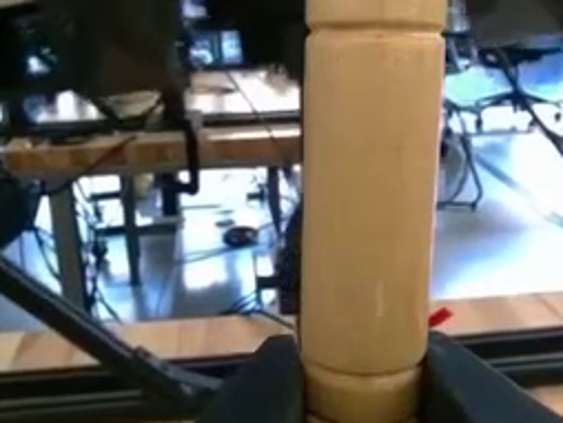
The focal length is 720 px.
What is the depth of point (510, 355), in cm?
67.6
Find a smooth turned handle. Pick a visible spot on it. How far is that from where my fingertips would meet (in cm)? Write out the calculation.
Where the fingertips would meet: at (370, 372), depth: about 10.9 cm
Smooth turned handle: at (375, 189), depth: about 8.4 cm
Ahead = object depth - fingertip depth = 8.4 - 10.9 = -2.5 cm
Right of the fingertips: about -0.2 cm
Down from the fingertips: about -2.5 cm
Straight-line distance = sqrt(ahead^2 + right^2 + down^2) = sqrt((-2.5)^2 + (-0.2)^2 + (-2.5)^2) = 3.5 cm
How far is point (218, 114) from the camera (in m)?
1.739
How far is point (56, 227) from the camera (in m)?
1.598
